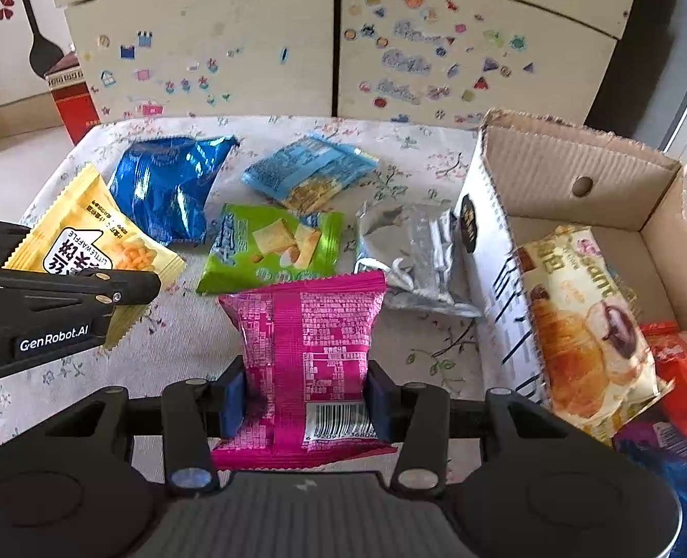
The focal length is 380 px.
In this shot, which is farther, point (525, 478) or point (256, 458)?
point (256, 458)

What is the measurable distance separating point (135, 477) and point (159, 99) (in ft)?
1.164

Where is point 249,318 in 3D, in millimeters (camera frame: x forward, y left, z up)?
(115, 29, -12)

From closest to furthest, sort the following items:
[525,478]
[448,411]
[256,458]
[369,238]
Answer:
[525,478] < [448,411] < [256,458] < [369,238]

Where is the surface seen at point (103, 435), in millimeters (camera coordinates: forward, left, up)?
(60, 46, -31)

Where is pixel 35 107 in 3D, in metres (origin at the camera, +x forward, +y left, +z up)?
(0.715, 0.831, 0.480)

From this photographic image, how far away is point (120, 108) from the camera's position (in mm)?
306

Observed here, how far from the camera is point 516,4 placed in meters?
0.224

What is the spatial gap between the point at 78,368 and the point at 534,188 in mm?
298

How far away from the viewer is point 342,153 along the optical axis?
0.276m

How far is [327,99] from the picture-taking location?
12.36 inches

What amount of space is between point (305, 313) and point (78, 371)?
148 millimetres

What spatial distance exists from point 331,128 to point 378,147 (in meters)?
0.047

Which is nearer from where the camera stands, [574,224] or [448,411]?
[448,411]

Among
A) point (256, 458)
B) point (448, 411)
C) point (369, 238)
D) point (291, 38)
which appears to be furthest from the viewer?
point (291, 38)

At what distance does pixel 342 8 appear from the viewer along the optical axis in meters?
0.243

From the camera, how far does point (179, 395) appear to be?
0.268ft

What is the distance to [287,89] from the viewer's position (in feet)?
1.001

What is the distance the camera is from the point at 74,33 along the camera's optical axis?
0.228m

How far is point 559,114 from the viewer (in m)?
0.306

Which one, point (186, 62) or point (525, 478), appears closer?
point (525, 478)

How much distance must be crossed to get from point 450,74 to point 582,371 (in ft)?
0.865

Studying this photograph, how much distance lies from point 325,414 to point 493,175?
0.179m
